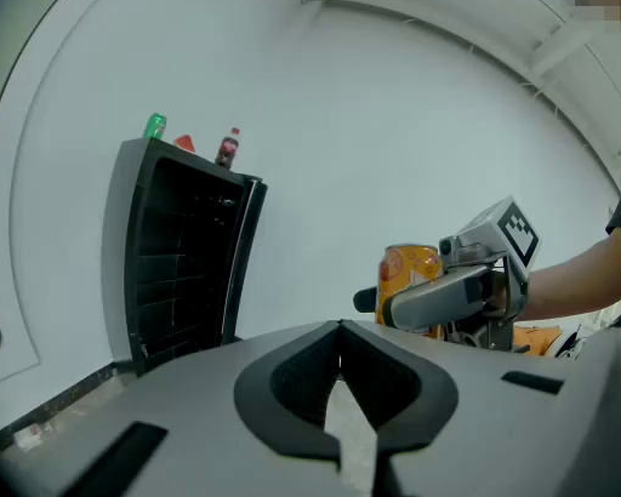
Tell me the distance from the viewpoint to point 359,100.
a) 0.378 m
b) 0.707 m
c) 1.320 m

b

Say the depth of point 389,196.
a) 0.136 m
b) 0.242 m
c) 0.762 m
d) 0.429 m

c

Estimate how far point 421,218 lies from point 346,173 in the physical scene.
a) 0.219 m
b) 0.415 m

b

